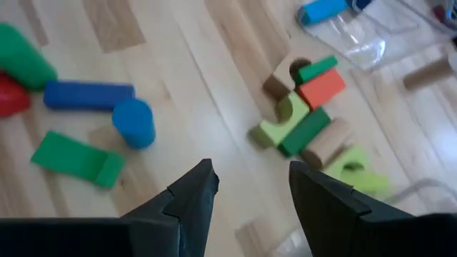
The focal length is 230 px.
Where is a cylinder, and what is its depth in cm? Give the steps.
Pixel: (132, 113)
Edge pixels: (120, 134), (151, 113)
Span in pixels = √((151 − 120)² + (134 − 113)²) = 37 px
Real span ≈ 2.8 cm
Depth = focal length × real span / span in pixels = 230 × 2.8 / 37 = 17.4 cm
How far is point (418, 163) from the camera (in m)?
0.32
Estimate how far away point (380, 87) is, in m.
0.34
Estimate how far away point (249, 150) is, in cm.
26.1
